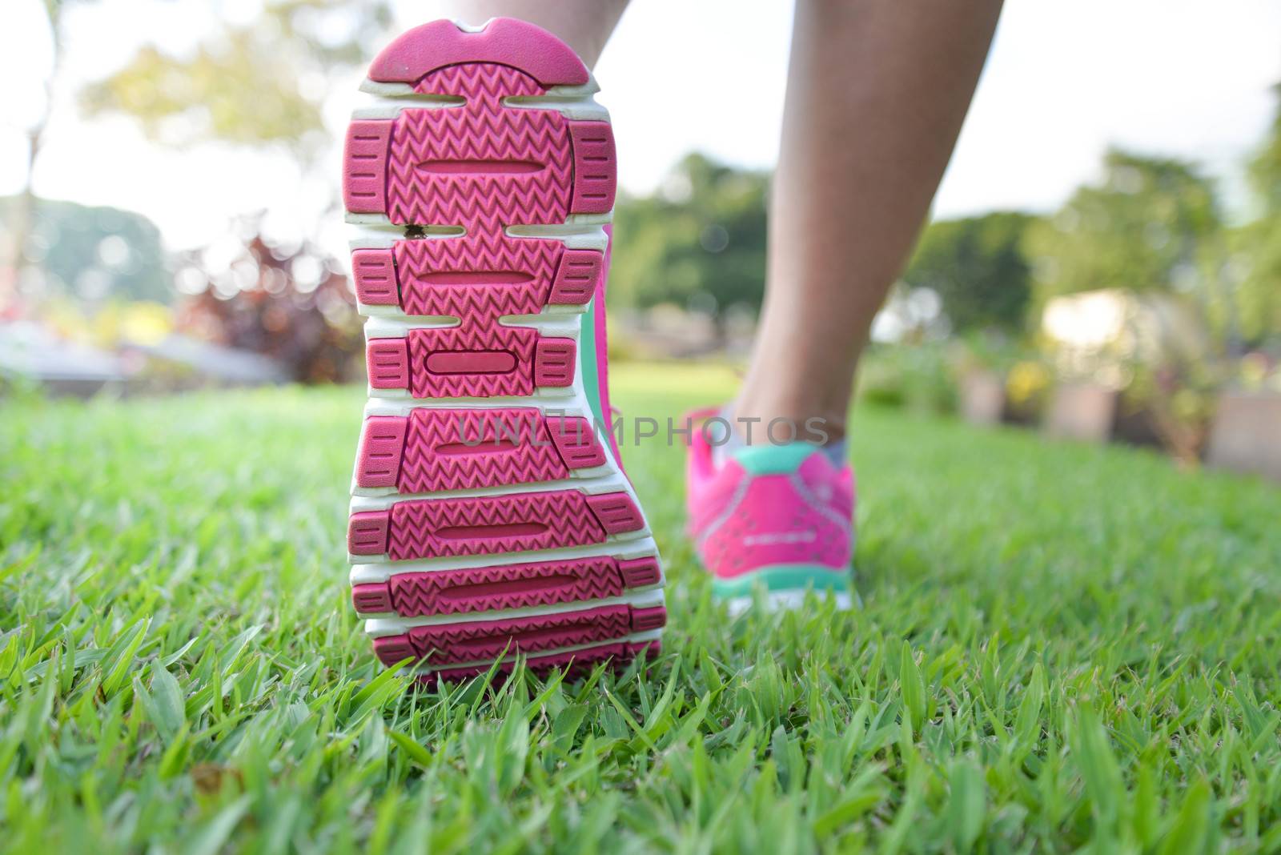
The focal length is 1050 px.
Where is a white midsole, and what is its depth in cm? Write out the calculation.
Position in the image: (492, 561)
Endpoints: (349, 574), (656, 545)
Apparent size = √((656 − 349)² + (574 − 545)²) = 308 px
Real size ≈ 9.8 cm
Depth = focal length × real size ÷ apparent size = 1050 × 9.8 ÷ 308 = 33.4 cm
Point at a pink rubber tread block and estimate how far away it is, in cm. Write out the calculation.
Position in the image: (505, 587)
Endpoints: (354, 600), (659, 571)
Apparent size = √((659 − 354)² + (600 − 571)²) = 306 px
Real size ≈ 9.9 cm
Depth = focal length × real size ÷ apparent size = 1050 × 9.9 ÷ 306 = 34.0 cm
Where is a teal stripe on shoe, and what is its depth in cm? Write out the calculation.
Position in the image: (785, 580)
Endpoints: (712, 585), (849, 576)
Apparent size = √((849 − 712)² + (585 − 576)²) = 137 px
Real size ≈ 6.2 cm
Depth = focal length × real size ÷ apparent size = 1050 × 6.2 ÷ 137 = 47.5 cm
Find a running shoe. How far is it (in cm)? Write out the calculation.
Position in the image: (491, 361)
Endpoints: (465, 28), (506, 668)
Apparent size = √((506 − 465)² + (668 − 28)²) = 641 px
Real size ≈ 20.0 cm
Depth = focal length × real size ÷ apparent size = 1050 × 20.0 ÷ 641 = 32.8 cm
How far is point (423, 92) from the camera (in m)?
0.318
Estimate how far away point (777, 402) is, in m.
0.486
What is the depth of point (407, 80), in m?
0.316
